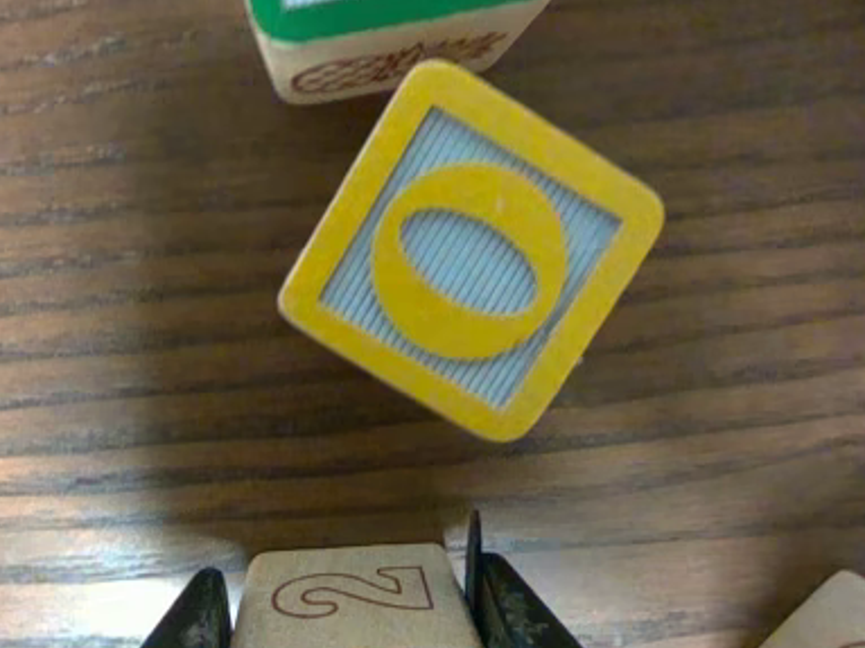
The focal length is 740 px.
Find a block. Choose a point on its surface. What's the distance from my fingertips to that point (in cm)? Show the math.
Where the fingertips would meet: pixel (334, 631), depth ≈ 9.5 cm
Block: pixel (482, 242), depth ≈ 7.2 cm
Ahead = object depth - fingertip depth = 7.2 - 9.5 = -2.3 cm
Right of the fingertips ≈ 1.4 cm
Down from the fingertips ≈ -4.7 cm
Total distance = sqrt(ahead^2 + right^2 + down^2) = sqrt((-2.3)^2 + 1.4^2 + (-4.7)^2) = 5.4 cm
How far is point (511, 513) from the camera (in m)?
0.108
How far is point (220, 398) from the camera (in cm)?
10.6
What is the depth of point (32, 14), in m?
0.098
